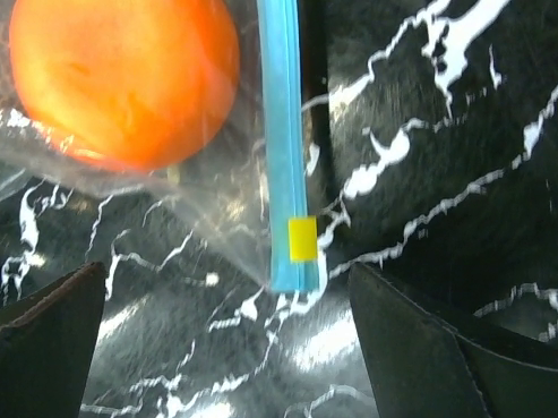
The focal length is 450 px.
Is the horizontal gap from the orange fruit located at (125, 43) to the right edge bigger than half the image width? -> yes
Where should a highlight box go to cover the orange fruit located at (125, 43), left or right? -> left
